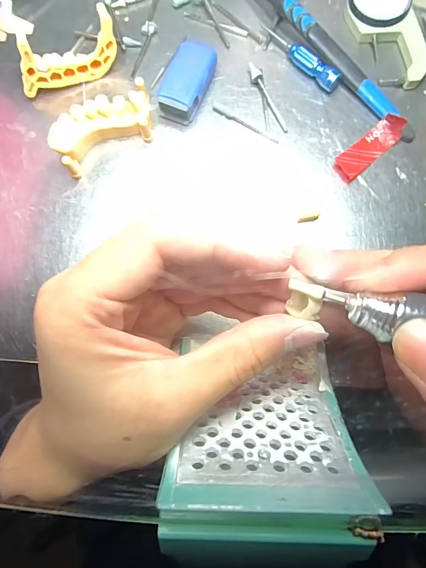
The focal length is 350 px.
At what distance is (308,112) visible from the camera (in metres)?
0.22

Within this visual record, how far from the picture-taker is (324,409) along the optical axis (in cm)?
15.5

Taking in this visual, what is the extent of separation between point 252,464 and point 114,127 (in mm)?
192

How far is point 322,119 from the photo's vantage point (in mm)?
216

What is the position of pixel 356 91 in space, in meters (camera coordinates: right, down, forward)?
(0.087, -0.116, 0.215)

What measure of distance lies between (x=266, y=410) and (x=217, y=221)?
0.11 m

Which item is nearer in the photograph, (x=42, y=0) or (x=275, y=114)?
(x=275, y=114)

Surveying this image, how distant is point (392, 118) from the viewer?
0.21 metres

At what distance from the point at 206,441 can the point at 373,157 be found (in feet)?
0.61

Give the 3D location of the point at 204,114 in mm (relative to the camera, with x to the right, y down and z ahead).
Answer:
(-6, -104, 217)

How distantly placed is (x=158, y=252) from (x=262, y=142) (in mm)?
137

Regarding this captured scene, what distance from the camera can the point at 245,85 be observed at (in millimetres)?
222

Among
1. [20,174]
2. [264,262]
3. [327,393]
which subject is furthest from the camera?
[20,174]

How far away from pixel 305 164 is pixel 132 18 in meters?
0.15

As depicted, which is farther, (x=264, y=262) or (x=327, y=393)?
(x=327, y=393)

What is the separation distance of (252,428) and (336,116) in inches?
7.40

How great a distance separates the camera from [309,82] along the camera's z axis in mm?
221

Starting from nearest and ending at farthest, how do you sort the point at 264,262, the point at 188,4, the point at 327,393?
1. the point at 264,262
2. the point at 327,393
3. the point at 188,4

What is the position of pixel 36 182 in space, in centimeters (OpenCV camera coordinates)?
(-10.6, -6.0, 20.9)

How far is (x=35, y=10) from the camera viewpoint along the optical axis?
0.807 ft

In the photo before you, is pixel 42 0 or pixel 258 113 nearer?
pixel 258 113

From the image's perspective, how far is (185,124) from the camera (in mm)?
214

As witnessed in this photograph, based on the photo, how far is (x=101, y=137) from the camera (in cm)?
20.9
